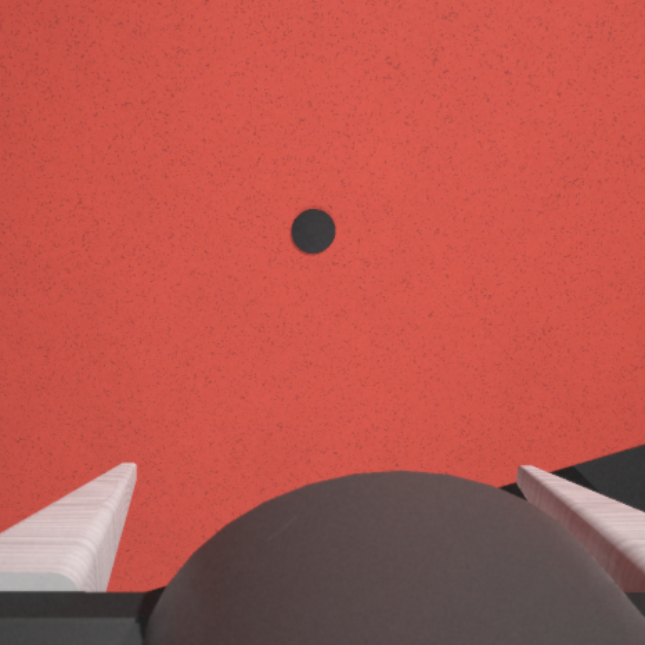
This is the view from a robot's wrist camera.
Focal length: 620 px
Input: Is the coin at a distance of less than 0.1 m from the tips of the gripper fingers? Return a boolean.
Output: false
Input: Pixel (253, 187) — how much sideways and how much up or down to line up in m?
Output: left: 0.013 m, then up: 0.045 m
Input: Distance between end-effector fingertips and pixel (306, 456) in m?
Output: 0.241 m
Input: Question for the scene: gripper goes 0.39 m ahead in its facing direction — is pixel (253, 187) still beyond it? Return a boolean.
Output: false
